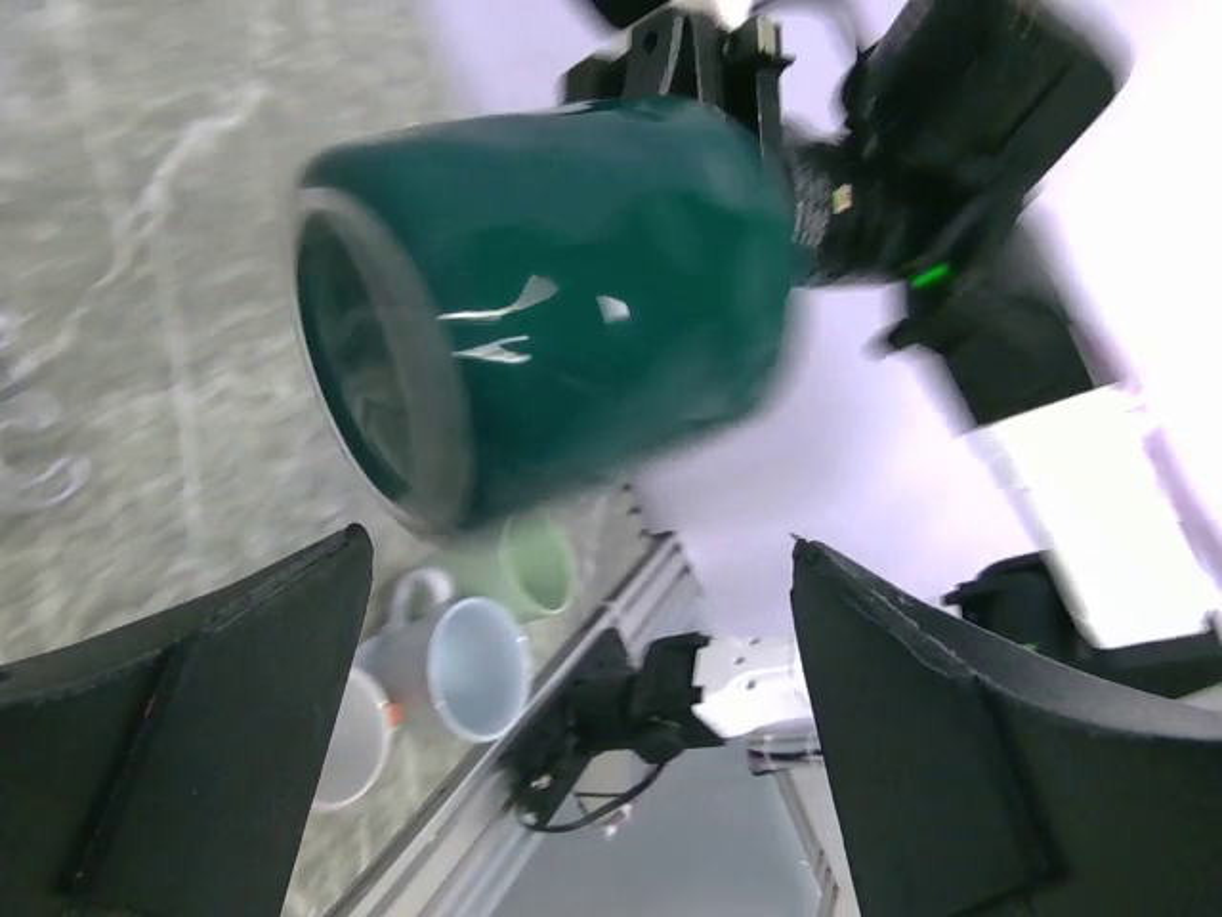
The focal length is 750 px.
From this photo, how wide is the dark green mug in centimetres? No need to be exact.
approximately 7 cm

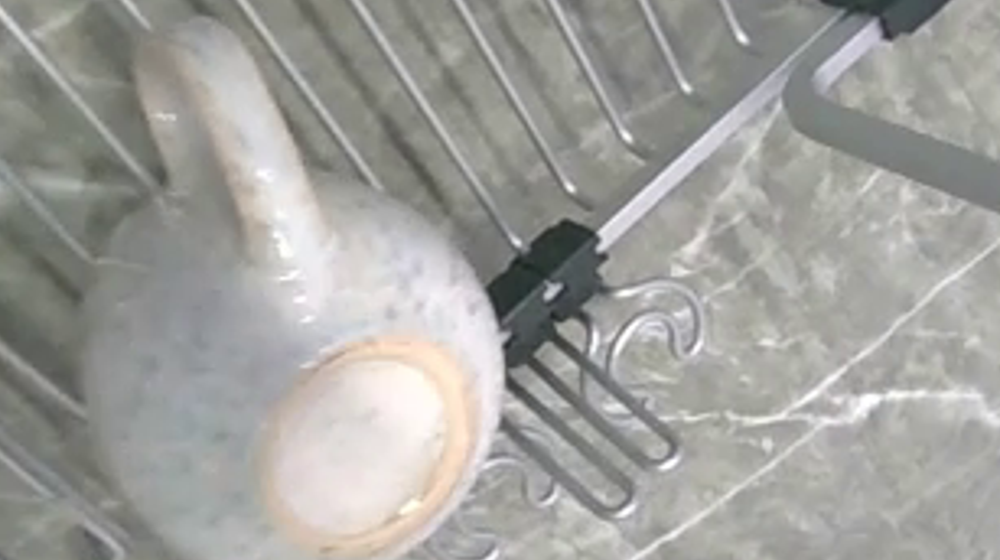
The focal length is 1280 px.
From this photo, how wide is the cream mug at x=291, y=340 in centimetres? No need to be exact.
approximately 10 cm

